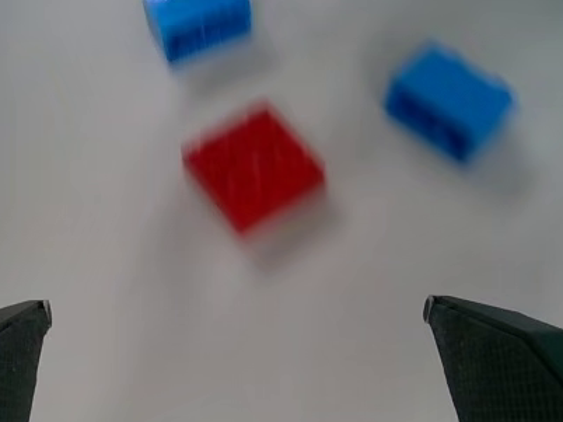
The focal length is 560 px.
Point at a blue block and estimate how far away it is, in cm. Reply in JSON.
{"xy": [454, 104], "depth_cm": 16.9}
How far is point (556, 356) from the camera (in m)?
0.071
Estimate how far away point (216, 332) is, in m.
0.165
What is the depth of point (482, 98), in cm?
16.8
